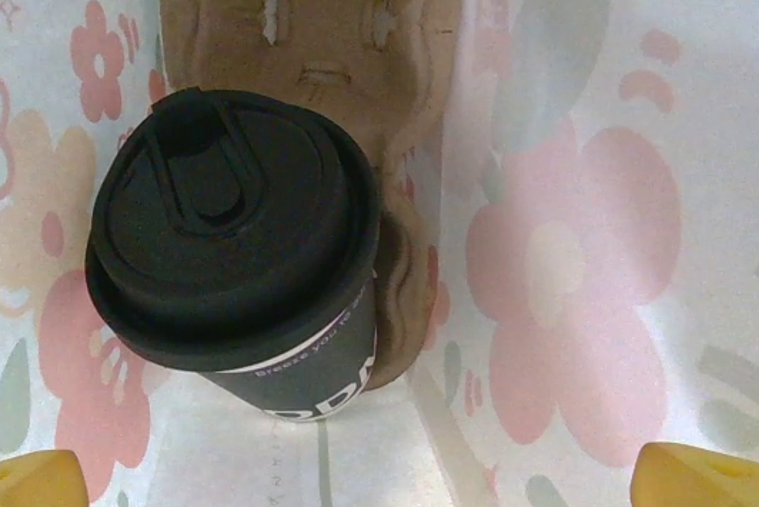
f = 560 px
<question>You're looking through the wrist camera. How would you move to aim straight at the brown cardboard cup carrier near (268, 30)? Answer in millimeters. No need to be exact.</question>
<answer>Left by 37 mm and up by 60 mm.</answer>
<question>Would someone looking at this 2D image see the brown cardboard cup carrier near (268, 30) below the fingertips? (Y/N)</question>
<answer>N.</answer>
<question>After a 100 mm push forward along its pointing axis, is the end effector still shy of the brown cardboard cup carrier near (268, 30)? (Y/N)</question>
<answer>Y.</answer>
